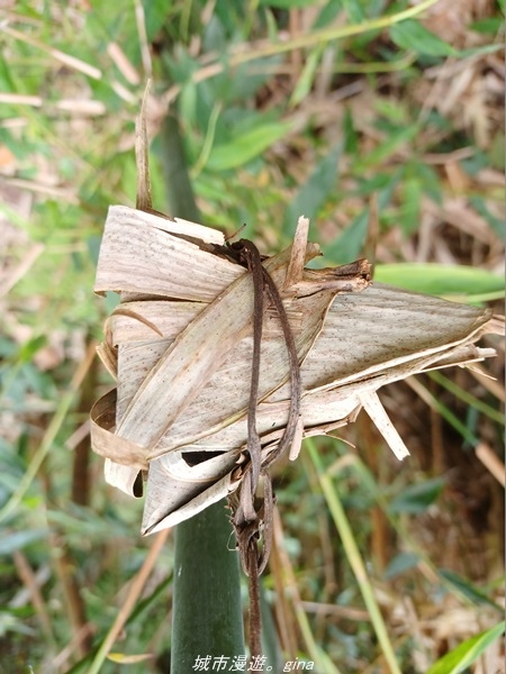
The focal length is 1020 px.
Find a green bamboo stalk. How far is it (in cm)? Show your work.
Location: (205, 593)
Opposite edges: (193, 672), (211, 506)
Apparent size = √((211 − 193)² + (672 − 506)²) = 167 px
Physical size ≈ 5.9 cm
Distance from the camera = focal length × physical size / apparent size = 1020 × 5.9 / 167 = 36.0 cm
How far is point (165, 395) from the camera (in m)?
0.34
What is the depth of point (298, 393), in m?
0.35
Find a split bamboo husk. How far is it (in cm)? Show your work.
Location: (213, 357)
Opposite edges: (98, 401), (496, 317)
Apparent size = √((496 − 98)² + (401 − 317)²) = 407 px
Physical size ≈ 14.2 cm
Distance from the camera = focal length × physical size / apparent size = 1020 × 14.2 / 407 = 35.6 cm
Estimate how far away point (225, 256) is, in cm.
36.7
